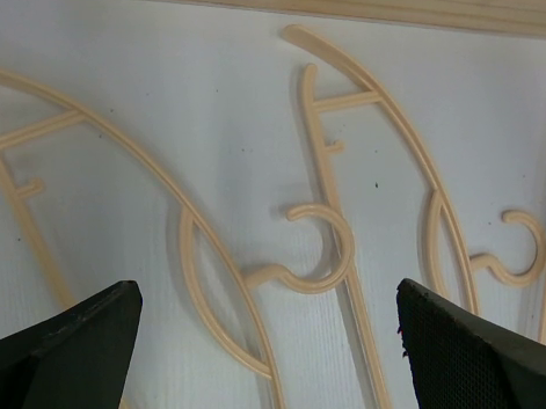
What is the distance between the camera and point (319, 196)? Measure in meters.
0.348
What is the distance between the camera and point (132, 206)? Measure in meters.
0.308
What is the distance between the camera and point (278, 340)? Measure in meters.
0.328
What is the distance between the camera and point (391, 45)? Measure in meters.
0.378
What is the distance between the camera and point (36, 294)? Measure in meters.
0.285
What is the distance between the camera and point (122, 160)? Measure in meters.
0.310
